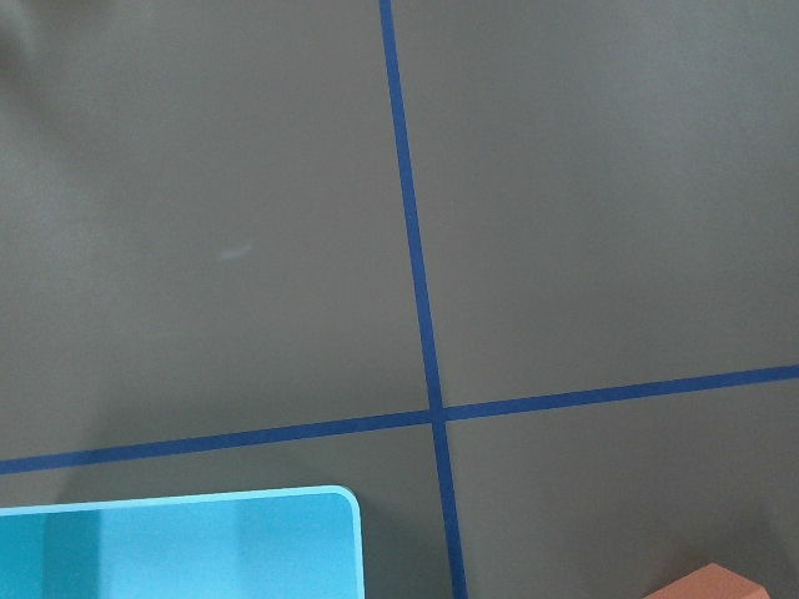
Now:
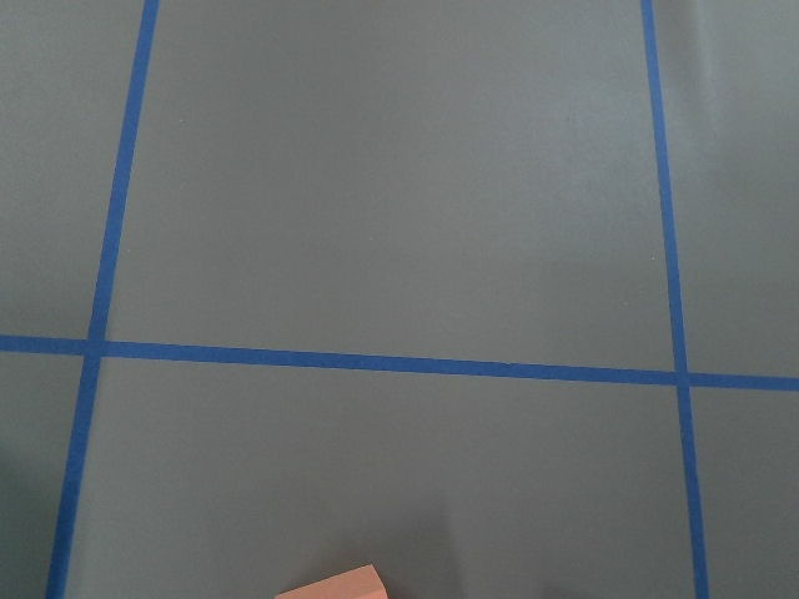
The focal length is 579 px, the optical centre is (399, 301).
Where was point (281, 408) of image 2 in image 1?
[601, 440]
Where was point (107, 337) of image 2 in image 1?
[445, 404]
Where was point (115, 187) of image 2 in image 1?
[415, 275]
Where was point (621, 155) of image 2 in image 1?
out of view
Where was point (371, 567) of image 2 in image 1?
[715, 565]
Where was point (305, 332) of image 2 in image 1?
[604, 370]
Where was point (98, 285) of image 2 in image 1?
[425, 361]
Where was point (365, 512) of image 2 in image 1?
[695, 518]
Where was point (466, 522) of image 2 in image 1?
[784, 514]
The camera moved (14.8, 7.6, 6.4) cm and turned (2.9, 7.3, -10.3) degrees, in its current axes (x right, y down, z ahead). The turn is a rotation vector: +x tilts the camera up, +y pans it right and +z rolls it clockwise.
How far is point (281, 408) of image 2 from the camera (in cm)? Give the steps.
Same point in image 1: (601, 440)
Lens distortion: small
Without the rotation = (601, 440) rotated by (-2.9, -7.3, 10.3) degrees = (494, 493)
Shift in x = 494 - 281 = 213 px
Pixels from centre = 494 - 399 = 95 px
Depth = (focal length · move right - pixels from centre · move ahead) / shift = (579 · 14.8 - 95 · 6.4) / 213 = (8569.2 - 608) / 213 = 7961.2 / 213 = 37.4 cm
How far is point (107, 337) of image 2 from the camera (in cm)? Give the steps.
Same point in image 1: (445, 404)
Lens distortion: small
Without the rotation = (445, 404) rotated by (-2.9, -7.3, 10.3) degrees = (350, 434)
Shift in x = 350 - 107 = 243 px
Pixels from centre = 350 - 399 = -49 px
Depth = (focal length · move right - pixels from centre · move ahead) / shift = (579 · 14.8 - (-49) · 6.4) / 243 = (8569.2 - (-313.6)) / 243 = 8882.8 / 243 = 36.6 cm
